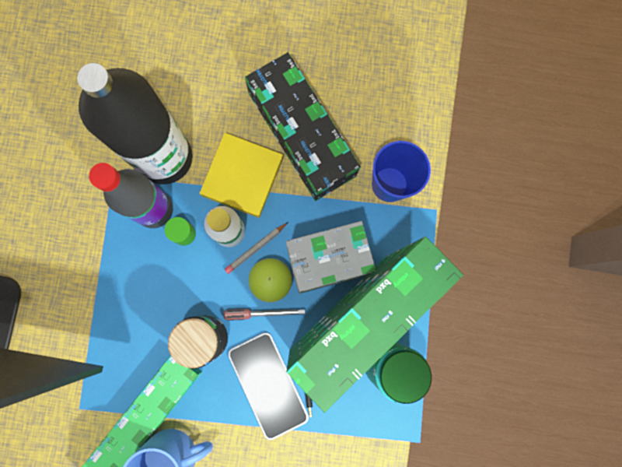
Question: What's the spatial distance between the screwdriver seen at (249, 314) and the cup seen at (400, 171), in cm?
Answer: around 31.8 cm

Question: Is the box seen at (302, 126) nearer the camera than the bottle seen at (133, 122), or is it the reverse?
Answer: the bottle

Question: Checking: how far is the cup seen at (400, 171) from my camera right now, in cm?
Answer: around 88.0 cm

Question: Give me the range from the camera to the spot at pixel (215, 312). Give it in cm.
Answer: around 85.0 cm

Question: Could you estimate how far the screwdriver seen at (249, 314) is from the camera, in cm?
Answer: around 83.7 cm

